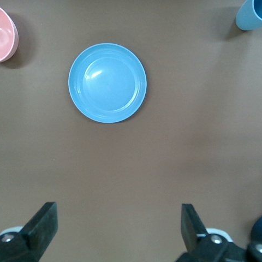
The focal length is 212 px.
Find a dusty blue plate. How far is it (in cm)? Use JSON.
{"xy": [107, 82], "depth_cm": 55.6}
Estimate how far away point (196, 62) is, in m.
0.547
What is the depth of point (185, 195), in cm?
61.4
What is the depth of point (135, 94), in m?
0.557
